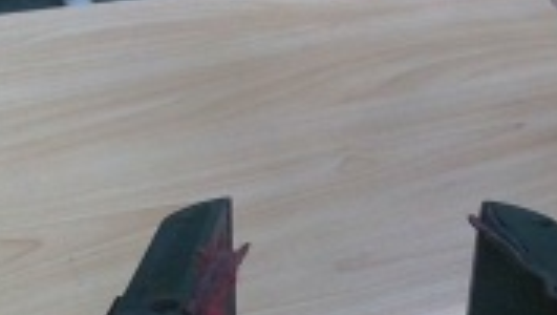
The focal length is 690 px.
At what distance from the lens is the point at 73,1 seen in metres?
1.64

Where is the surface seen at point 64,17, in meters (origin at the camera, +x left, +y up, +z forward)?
(0.126, 0.081, 0.417)

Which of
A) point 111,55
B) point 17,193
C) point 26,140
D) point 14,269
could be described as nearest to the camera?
point 14,269

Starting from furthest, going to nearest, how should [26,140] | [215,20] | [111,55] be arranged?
1. [215,20]
2. [111,55]
3. [26,140]

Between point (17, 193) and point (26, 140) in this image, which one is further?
point (26, 140)

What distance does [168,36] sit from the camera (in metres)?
0.41

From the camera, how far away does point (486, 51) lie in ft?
1.39

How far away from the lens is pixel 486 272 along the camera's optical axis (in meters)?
0.10

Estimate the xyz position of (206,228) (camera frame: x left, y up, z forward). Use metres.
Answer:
(0.010, -0.010, 0.095)

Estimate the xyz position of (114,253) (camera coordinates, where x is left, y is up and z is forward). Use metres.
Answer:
(0.065, -0.039, 0.271)

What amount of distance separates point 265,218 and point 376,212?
4.9 cm

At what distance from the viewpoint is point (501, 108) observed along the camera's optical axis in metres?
0.37

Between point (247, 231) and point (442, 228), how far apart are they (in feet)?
0.28

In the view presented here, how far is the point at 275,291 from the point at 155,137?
4.33 inches

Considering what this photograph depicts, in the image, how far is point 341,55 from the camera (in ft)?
1.34

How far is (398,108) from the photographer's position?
1.203 feet

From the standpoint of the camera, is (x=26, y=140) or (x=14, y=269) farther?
(x=26, y=140)

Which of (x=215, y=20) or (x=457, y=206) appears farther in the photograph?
(x=215, y=20)

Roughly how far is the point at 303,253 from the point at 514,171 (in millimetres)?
122

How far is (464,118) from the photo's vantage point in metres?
0.36

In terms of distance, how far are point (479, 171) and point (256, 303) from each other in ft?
0.45

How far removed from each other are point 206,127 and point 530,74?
19.8cm

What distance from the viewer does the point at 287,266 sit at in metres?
0.27
